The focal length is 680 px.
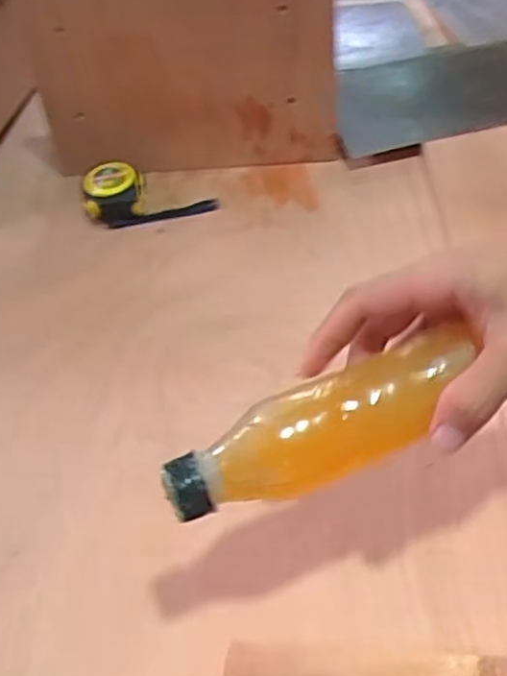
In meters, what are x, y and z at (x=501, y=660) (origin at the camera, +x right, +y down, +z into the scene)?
(0.138, 0.180, 0.374)

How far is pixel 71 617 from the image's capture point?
0.44 m

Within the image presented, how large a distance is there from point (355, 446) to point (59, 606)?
0.25 meters

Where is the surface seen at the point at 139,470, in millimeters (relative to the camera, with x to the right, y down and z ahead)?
(-85, 100, 516)

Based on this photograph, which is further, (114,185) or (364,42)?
(364,42)

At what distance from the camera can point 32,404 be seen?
57.5cm

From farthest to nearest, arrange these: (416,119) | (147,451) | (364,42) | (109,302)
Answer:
(364,42), (416,119), (109,302), (147,451)

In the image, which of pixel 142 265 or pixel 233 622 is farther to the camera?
pixel 142 265

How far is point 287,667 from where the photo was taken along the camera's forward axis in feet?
1.27

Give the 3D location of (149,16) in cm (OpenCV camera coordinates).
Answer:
(-10.2, -31.5, 67.9)

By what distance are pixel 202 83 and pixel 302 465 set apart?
0.51m

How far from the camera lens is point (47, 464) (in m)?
0.53

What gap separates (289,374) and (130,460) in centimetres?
14.4

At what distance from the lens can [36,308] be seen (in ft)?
2.20

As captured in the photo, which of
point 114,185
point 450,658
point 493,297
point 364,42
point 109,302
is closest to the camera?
point 493,297

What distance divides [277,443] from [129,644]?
0.19m

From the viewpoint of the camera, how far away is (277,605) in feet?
1.39

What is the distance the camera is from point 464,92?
842 millimetres

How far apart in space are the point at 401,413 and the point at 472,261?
0.08m

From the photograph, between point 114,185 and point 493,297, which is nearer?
point 493,297

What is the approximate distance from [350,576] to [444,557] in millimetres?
62

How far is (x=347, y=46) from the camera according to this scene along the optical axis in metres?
0.98

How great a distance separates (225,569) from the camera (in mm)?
448
